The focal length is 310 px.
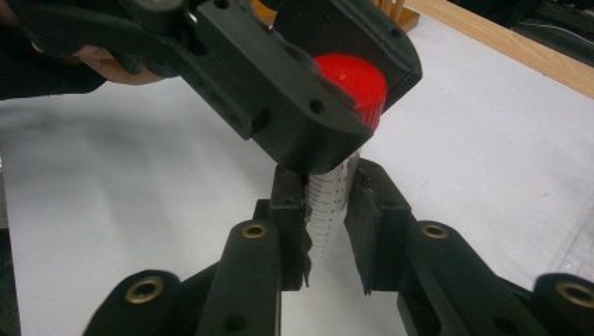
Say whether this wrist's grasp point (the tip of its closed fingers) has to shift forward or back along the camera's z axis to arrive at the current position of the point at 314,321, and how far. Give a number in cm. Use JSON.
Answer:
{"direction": "forward", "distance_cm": 7.3}

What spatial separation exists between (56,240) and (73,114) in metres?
0.139

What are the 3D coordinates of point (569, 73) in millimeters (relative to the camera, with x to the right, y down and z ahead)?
(326, -113, 362)

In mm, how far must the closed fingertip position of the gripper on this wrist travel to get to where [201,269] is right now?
133

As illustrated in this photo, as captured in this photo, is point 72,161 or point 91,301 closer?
point 91,301

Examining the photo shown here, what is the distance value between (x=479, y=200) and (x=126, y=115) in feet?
1.060

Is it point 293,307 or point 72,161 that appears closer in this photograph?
point 293,307

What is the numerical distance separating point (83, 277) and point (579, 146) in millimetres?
407

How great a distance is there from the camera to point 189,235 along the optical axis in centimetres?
21.9

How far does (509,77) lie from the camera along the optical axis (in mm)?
327

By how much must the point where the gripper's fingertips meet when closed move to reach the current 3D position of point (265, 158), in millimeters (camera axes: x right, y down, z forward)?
(-36, -14, 151)

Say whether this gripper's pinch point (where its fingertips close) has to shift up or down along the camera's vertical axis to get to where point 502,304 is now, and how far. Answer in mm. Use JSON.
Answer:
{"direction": "down", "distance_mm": 16}

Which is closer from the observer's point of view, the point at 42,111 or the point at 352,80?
the point at 352,80

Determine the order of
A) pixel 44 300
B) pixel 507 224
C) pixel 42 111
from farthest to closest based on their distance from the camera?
pixel 42 111 > pixel 507 224 > pixel 44 300

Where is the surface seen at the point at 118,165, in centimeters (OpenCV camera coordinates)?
(-15.1, -0.1, 25.7)

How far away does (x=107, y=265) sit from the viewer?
0.205 metres

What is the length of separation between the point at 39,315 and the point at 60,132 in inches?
6.60

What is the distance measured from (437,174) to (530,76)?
7.39 inches

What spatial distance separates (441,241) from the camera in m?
0.068

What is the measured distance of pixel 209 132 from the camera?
0.926 feet

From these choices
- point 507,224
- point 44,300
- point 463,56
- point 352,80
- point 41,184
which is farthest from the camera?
point 463,56

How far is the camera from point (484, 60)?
1.131ft

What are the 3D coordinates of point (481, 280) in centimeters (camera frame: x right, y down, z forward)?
(3.4, 2.1, 5.6)

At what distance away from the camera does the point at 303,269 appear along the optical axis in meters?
0.081

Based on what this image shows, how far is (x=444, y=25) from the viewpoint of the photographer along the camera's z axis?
0.391 meters

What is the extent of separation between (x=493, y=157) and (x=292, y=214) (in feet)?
0.831

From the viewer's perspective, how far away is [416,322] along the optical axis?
6.8 centimetres
